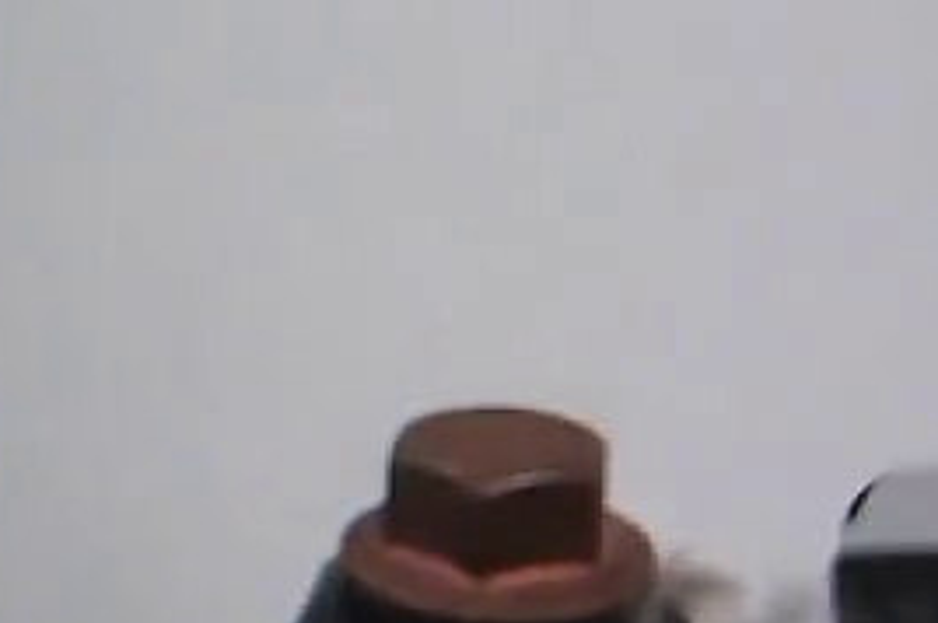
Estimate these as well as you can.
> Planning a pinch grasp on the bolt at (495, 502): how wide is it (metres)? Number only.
0.014
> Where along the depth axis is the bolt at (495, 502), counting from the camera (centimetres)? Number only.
10.7
